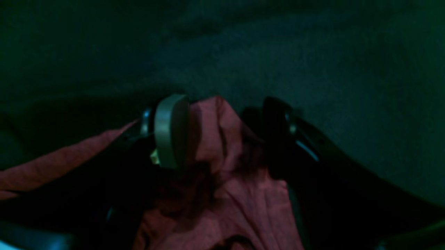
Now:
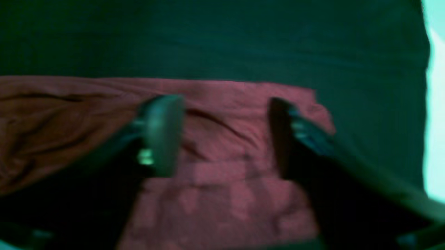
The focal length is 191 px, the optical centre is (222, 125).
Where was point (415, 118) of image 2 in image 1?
out of view
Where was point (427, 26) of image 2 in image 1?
out of view
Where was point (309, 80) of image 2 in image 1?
[245, 90]
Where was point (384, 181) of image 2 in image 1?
on the gripper
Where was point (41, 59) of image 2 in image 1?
out of view
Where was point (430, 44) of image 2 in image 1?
out of view
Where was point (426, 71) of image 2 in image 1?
out of view
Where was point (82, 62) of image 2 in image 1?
out of view
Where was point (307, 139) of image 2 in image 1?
on the gripper
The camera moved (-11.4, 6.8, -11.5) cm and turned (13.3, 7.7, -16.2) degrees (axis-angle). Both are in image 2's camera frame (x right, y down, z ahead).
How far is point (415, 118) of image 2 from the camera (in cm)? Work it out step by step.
Same point in image 1: out of view, so can't triangulate
Depth by eye: about 25.7 cm
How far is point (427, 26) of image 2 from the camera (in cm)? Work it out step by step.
Same point in image 1: out of view, so can't triangulate
Depth by eye: about 26.8 cm
